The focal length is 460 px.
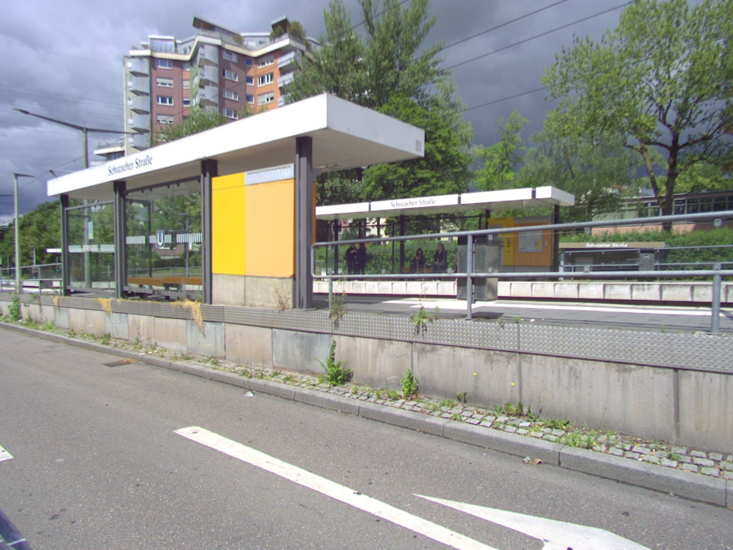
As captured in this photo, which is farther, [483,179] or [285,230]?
[483,179]

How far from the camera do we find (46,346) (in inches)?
395

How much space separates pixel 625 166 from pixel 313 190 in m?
34.0

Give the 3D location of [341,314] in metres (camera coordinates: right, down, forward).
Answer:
(-0.32, 0.48, 5.72)

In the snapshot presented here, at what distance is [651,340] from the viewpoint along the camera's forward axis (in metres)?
3.69

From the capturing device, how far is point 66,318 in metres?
11.9

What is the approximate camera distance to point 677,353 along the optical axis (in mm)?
3564

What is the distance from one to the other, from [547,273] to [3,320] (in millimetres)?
17765

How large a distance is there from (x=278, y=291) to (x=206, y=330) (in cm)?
201

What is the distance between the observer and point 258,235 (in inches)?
266

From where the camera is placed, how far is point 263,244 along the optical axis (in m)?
6.71

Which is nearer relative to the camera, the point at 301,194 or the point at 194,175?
the point at 301,194

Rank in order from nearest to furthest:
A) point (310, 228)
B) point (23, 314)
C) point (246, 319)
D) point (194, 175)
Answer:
point (310, 228)
point (246, 319)
point (194, 175)
point (23, 314)

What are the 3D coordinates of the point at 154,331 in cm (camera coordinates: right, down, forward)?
(-415, 108, 878)

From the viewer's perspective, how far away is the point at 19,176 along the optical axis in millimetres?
15119

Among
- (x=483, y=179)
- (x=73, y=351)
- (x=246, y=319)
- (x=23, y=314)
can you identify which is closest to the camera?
(x=246, y=319)

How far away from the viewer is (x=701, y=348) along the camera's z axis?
138 inches

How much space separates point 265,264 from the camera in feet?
21.8

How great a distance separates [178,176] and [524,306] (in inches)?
280

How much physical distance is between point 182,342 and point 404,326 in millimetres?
4852

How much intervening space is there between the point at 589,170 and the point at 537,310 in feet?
122

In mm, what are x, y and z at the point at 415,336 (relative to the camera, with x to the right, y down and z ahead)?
(522, 647, 4981)

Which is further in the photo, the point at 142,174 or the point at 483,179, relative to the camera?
the point at 483,179
